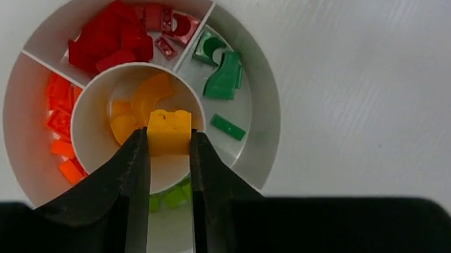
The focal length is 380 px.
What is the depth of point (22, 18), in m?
0.280
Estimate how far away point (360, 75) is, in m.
0.290
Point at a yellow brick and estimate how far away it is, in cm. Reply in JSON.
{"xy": [168, 126], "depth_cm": 13.7}
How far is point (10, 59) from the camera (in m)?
0.281
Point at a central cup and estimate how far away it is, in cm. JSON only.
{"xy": [130, 114], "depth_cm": 20.8}
